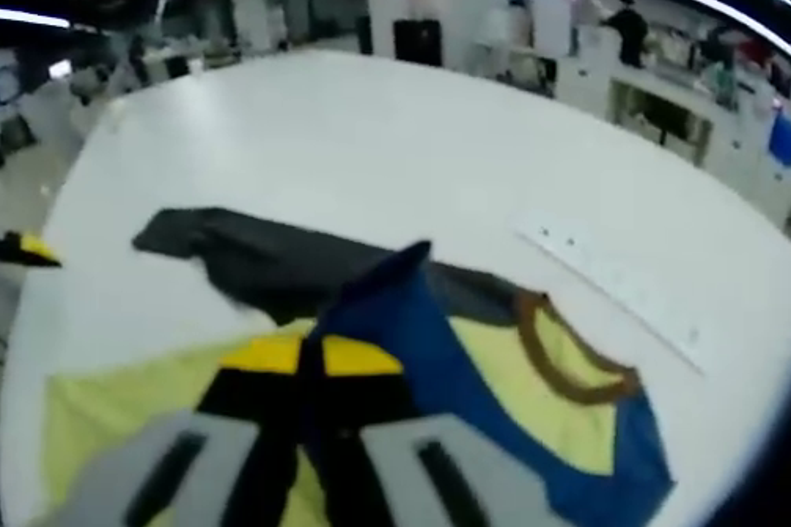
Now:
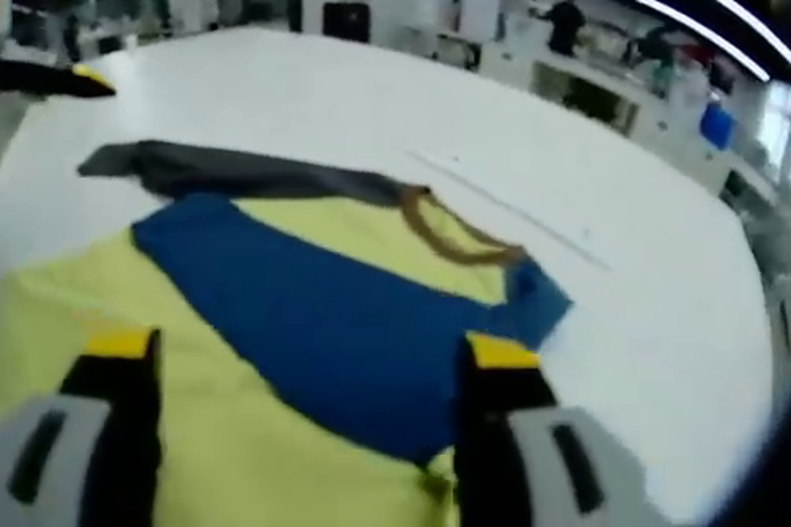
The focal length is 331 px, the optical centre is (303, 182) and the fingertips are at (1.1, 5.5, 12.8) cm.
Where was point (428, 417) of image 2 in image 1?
out of view
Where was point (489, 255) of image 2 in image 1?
[607, 388]
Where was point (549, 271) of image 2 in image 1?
[655, 396]
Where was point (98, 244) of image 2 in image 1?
[157, 357]
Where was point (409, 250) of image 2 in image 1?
[525, 388]
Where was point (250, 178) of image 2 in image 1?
[341, 282]
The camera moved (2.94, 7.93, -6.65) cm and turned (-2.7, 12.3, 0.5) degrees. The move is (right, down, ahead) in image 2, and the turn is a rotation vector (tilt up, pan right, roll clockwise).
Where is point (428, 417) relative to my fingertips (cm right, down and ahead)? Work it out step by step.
In image 1: out of view, so can't triangulate
Estimated depth ≈ 14.1 cm
Right of the camera ≈ 7.0 cm
Down from the camera ≈ 13.2 cm
From the fingertips = (right, down, depth) − fingertips = (7.0, 13.2, 14.1) − (1.1, 5.5, 12.8) = (5.9, 7.7, 1.3) cm
Between the fingers? no
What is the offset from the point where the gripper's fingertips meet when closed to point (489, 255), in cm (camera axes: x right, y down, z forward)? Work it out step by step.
In image 1: (607, 388)
Lens distortion: too large to triangulate
Estimated depth ≈ 25.1 cm
Right of the camera ≈ 16.3 cm
Down from the camera ≈ 6.4 cm
From the fingertips = (right, down, depth) − fingertips = (16.3, 6.4, 25.1) − (1.1, 5.5, 12.8) = (15.2, 0.9, 12.3) cm
Between the fingers? no
